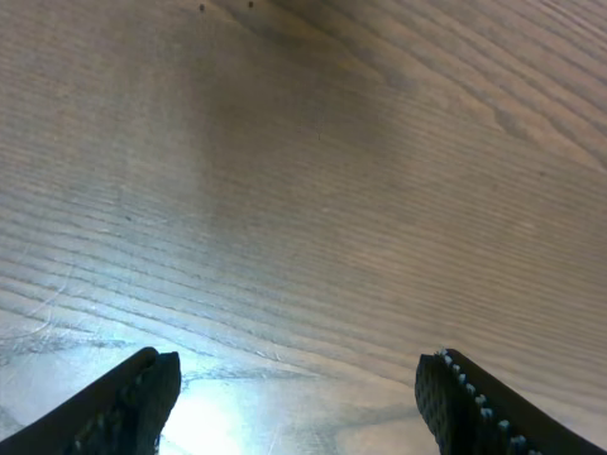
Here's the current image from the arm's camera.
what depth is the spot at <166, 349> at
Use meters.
roughly 0.225 m
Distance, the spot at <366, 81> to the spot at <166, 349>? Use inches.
roughly 7.5 in
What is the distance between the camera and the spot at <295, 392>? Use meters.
roughly 0.246 m
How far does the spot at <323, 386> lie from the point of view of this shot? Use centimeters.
roughly 25.0 cm
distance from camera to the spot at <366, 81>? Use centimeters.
roughly 24.3 cm
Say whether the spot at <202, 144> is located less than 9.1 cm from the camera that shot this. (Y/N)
N
